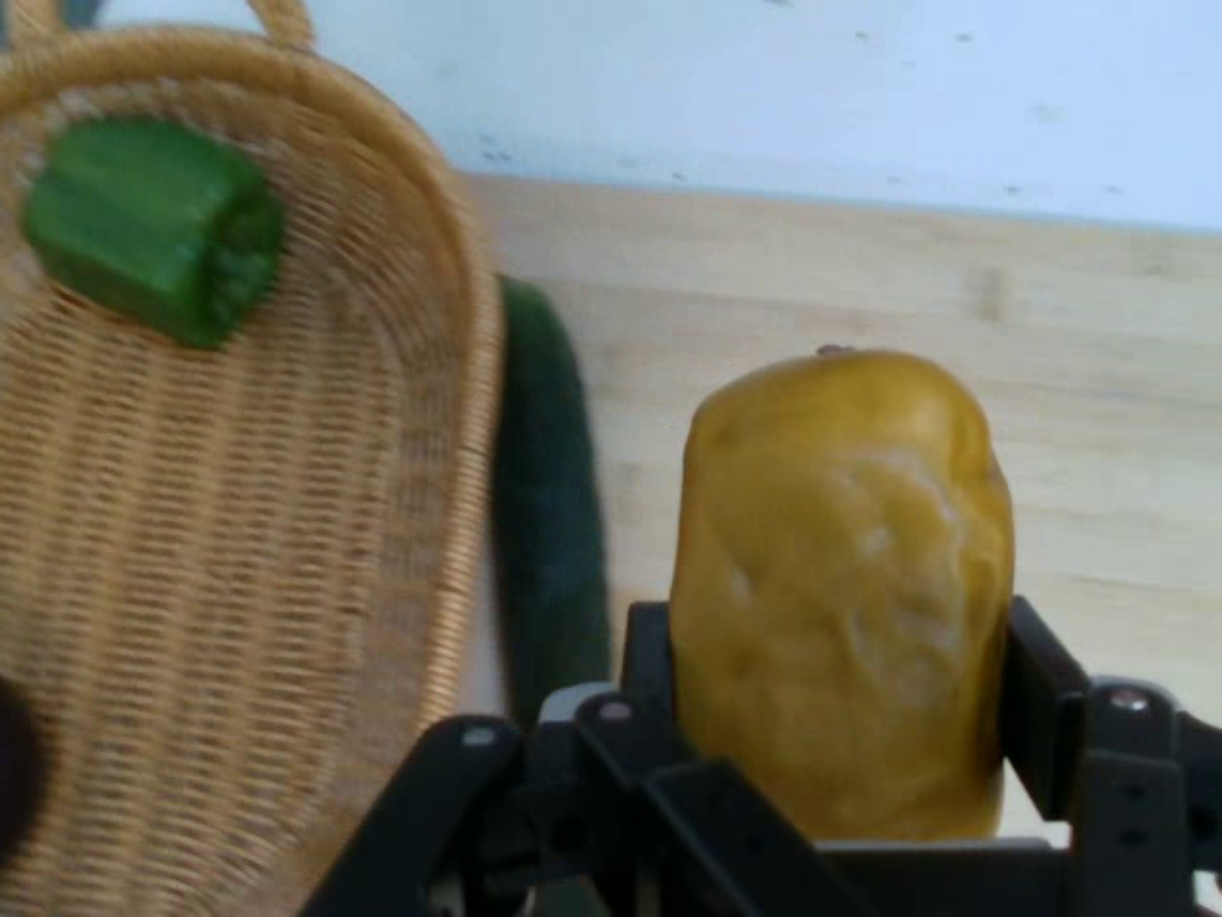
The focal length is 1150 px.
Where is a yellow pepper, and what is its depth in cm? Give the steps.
Pixel: (841, 583)
Endpoints: (671, 596), (1011, 596)
Size in the image = 1011 - 671 = 340 px
Physical size ~ 4.7 cm
Depth = focal length * physical size / size in the image = 1150 * 4.7 / 340 = 15.9 cm
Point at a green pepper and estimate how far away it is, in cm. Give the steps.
Pixel: (159, 228)
Endpoints: (114, 311), (201, 132)
Size in the image = sqrt((201 - 114)**2 + (311 - 132)**2) = 199 px
Physical size ~ 7.2 cm
Depth = focal length * physical size / size in the image = 1150 * 7.2 / 199 = 41.6 cm
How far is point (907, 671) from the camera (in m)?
0.153
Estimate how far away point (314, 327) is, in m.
0.446
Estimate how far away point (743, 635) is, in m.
0.158
